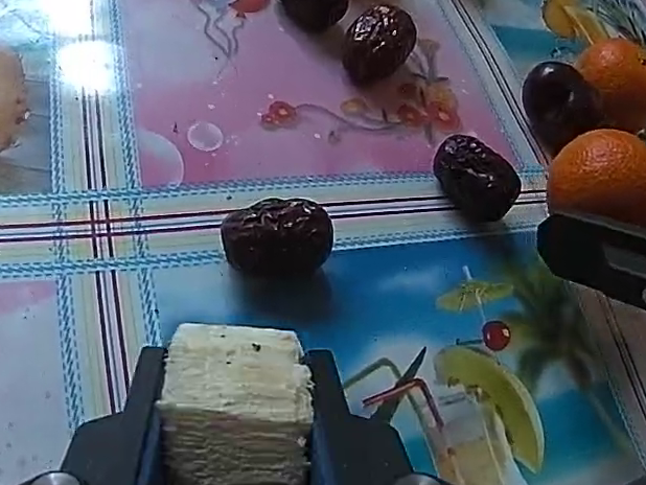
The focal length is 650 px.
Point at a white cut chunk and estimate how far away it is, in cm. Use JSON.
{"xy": [234, 407], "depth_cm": 10.0}
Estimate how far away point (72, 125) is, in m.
0.172
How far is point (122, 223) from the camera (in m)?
0.159
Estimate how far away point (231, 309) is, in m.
0.151
